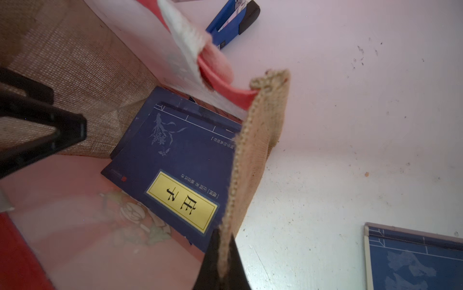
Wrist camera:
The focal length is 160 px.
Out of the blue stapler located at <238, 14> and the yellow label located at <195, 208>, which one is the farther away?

The blue stapler

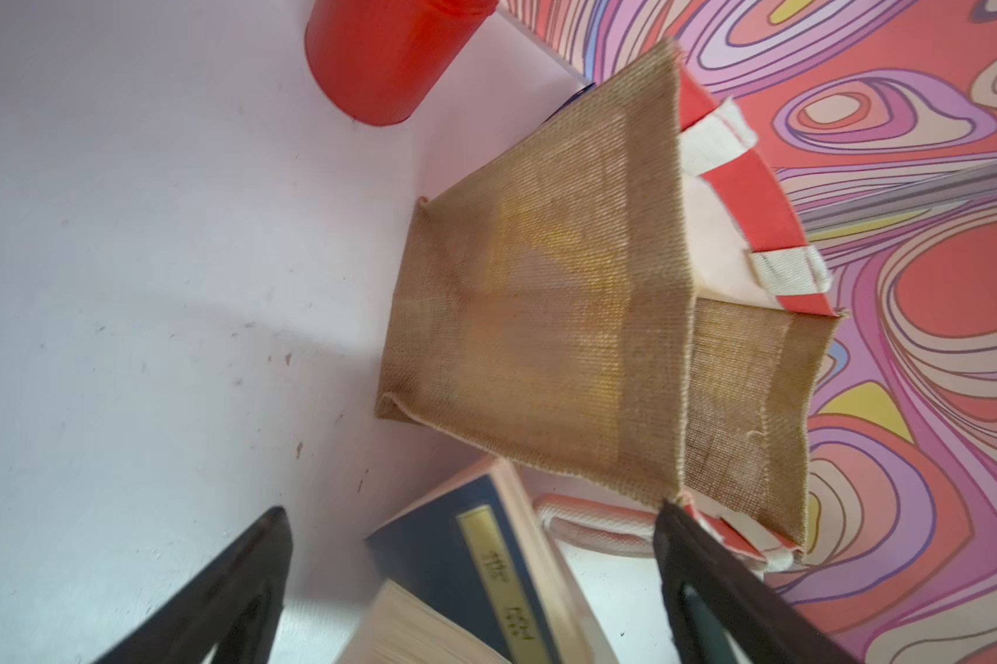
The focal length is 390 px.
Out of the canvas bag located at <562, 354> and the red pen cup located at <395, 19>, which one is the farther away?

The red pen cup

